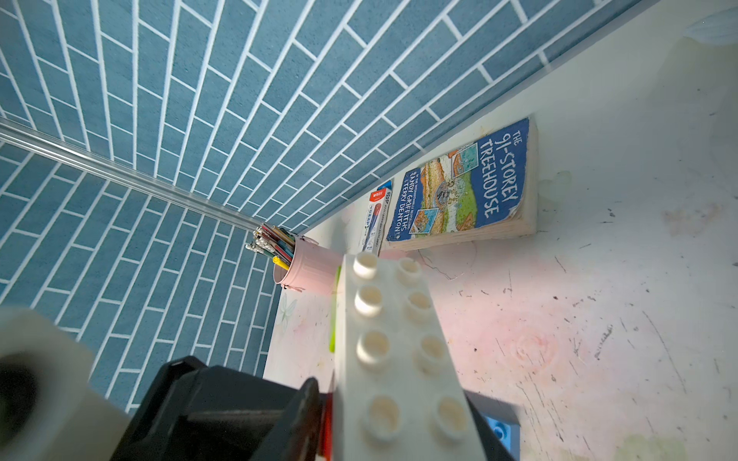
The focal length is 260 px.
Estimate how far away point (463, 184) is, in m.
0.344
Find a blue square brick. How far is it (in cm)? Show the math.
Position in the image: (344, 52)
Endpoints: (310, 97), (353, 38)
Apparent size = √((353 - 310)² + (97 - 38)²) = 73 px
True size ≈ 11.0 cm
Depth = focal length × true size / apparent size = 260 × 11.0 / 73 = 39.2 cm
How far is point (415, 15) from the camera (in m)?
0.327
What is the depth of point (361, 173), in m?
0.583
